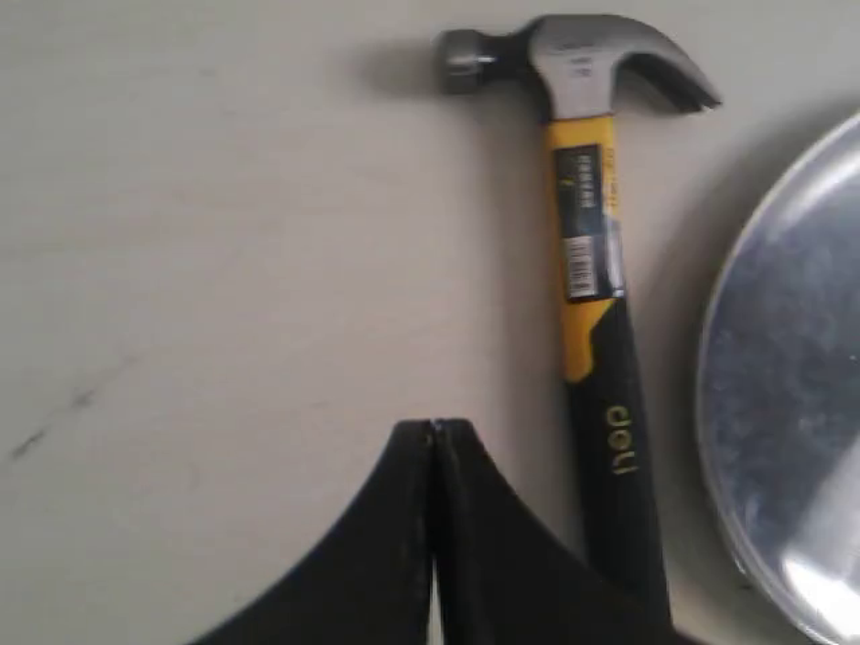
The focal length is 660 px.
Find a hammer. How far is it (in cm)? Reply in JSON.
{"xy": [598, 269], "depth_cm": 25.5}
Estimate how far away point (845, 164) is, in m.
0.289
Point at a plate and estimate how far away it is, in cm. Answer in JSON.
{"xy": [793, 405], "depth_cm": 29.4}
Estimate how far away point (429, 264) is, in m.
0.276
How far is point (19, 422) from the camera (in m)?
0.259
